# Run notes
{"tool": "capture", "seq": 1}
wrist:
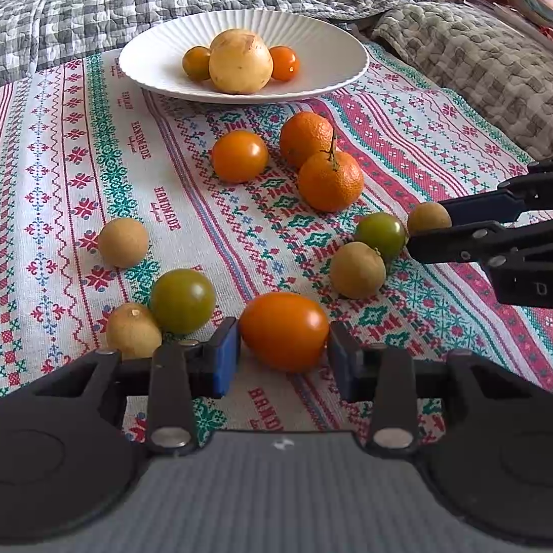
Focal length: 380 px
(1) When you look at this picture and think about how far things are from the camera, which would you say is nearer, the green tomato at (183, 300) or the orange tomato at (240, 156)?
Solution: the green tomato
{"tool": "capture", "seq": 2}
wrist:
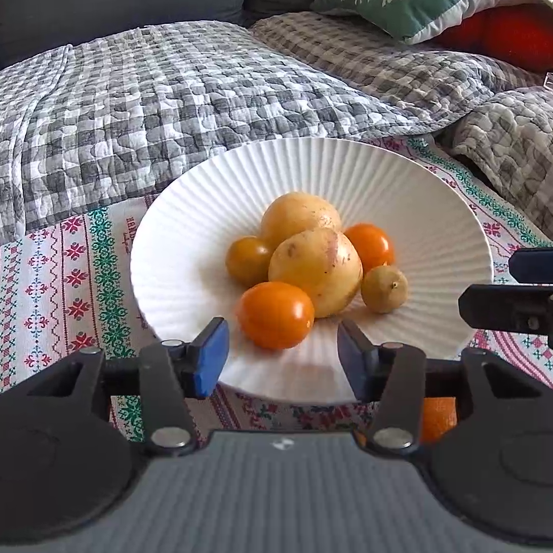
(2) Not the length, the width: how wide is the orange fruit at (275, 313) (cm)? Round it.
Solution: 4 cm
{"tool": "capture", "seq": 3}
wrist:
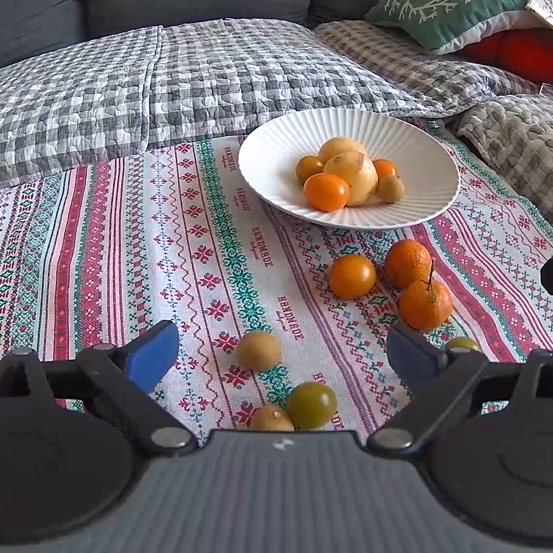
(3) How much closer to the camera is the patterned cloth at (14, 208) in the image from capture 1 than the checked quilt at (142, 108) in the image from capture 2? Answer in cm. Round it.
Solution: 11 cm
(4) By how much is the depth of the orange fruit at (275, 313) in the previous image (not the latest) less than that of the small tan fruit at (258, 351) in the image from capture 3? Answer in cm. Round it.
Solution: 6 cm
